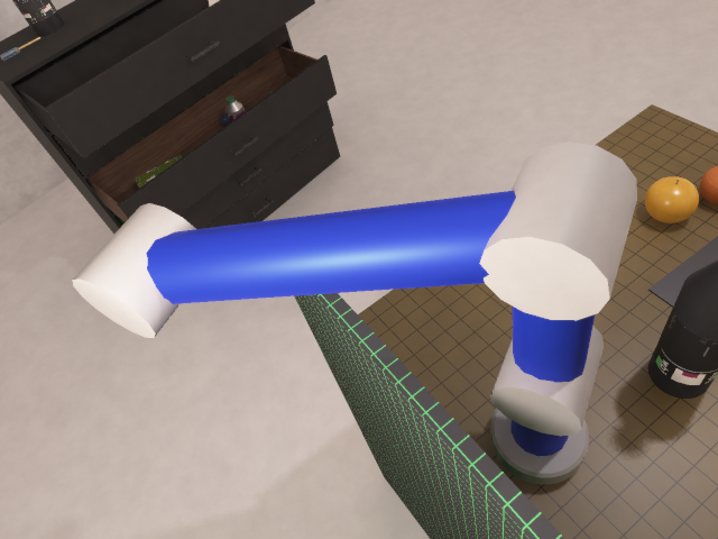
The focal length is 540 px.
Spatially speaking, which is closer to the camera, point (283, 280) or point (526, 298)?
point (526, 298)

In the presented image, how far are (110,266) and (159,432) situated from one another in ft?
4.38

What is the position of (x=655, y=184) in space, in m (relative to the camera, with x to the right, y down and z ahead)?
(0.485, -0.138, 0.883)

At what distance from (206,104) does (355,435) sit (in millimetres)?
1265

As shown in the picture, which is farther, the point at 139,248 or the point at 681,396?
the point at 681,396

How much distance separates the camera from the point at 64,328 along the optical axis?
202.1 centimetres

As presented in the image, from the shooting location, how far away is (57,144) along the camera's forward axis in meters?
1.65

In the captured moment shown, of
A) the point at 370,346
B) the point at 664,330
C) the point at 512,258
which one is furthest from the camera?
the point at 664,330

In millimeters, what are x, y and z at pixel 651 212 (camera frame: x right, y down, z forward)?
(481, -93, 891)

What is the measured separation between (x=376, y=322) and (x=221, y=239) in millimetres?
454

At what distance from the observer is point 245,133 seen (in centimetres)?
178.4

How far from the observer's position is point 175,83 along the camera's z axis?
152.3cm

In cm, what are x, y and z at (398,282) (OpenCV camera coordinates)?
(3.2, 1.0, 43.8)

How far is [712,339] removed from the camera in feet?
2.00

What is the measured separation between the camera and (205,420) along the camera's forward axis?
5.454 feet

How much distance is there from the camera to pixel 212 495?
1.51 m

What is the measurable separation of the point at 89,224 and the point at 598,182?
242.1cm

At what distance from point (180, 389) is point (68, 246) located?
0.99 metres

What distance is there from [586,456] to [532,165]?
46.1 cm

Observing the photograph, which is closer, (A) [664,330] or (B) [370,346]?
(B) [370,346]

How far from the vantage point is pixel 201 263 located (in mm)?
483

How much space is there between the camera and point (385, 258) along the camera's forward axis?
42.7cm

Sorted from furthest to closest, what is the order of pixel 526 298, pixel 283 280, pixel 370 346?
pixel 370 346 > pixel 283 280 > pixel 526 298
